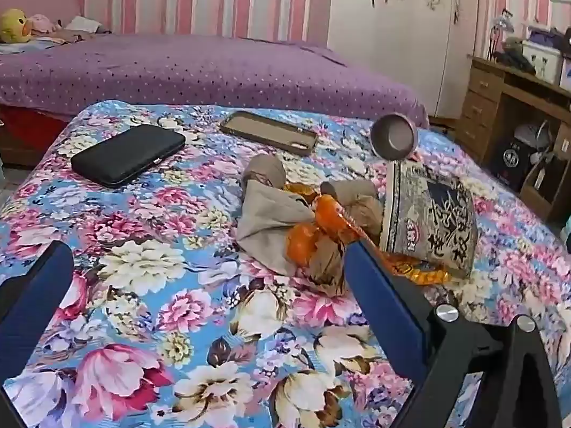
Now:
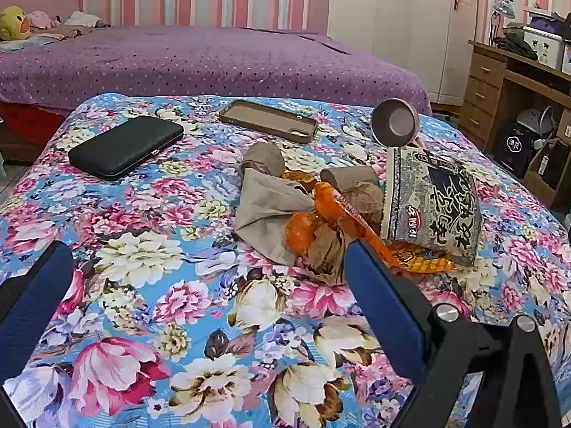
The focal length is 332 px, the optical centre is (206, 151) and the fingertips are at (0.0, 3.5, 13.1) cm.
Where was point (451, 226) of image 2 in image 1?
[448, 240]
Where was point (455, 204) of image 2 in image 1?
[453, 218]
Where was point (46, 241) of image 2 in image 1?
[47, 245]
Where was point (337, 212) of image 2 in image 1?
[338, 225]
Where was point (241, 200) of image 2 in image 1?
[243, 210]
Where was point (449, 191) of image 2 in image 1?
[447, 205]
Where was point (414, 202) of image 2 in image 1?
[412, 216]
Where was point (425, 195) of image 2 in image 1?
[424, 209]
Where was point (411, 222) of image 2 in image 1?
[409, 235]
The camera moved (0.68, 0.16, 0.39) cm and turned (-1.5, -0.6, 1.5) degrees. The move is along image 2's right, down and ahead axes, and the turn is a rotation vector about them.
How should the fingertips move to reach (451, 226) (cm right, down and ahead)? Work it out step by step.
Same point in image 1: (448, 240)
Lens distortion: too large to triangulate
Depth: about 22.2 cm
Right of the camera: about 21.1 cm
Down from the camera: about 6.5 cm
From the fingertips = (right, down, depth) - fingertips = (21.1, 6.5, 22.2) - (0.0, 3.5, 13.1) = (21.1, 3.0, 9.1) cm
Between the fingers? no
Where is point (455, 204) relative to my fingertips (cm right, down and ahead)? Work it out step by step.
Same point in image 1: (453, 218)
Lens distortion: too large to triangulate
Depth: about 22.8 cm
Right of the camera: about 22.0 cm
Down from the camera: about 4.7 cm
From the fingertips = (right, down, depth) - fingertips = (22.0, 4.7, 22.8) - (0.0, 3.5, 13.1) = (22.0, 1.2, 9.7) cm
Between the fingers? no
